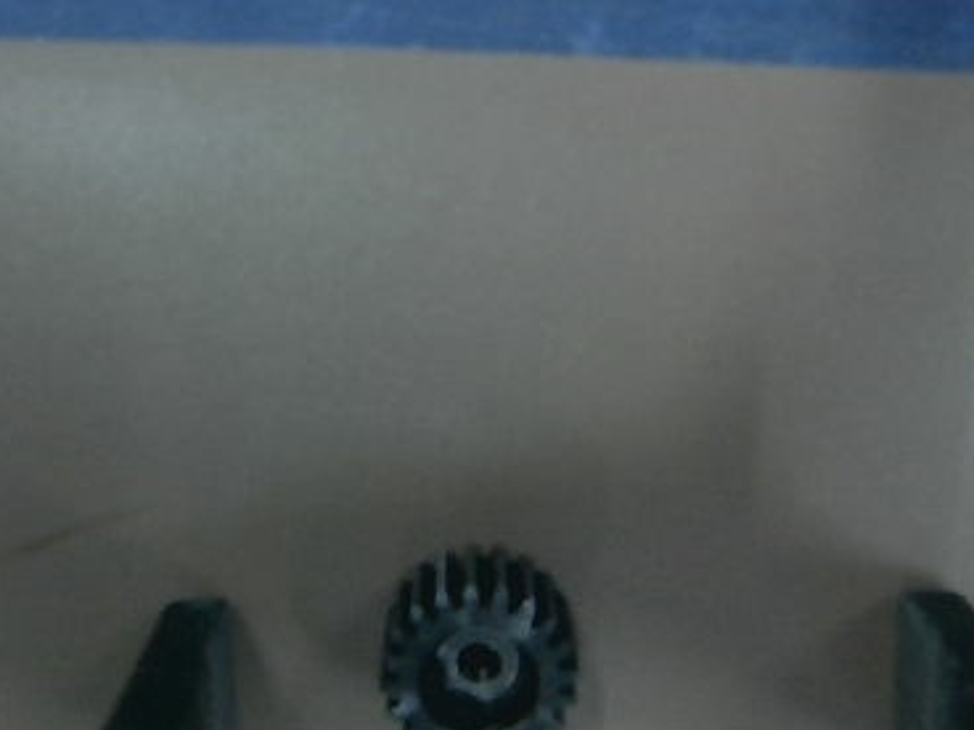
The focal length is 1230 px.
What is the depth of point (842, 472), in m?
0.141
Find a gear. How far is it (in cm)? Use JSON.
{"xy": [483, 654], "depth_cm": 14.1}
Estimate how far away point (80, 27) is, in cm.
13.4
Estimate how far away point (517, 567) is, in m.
0.142
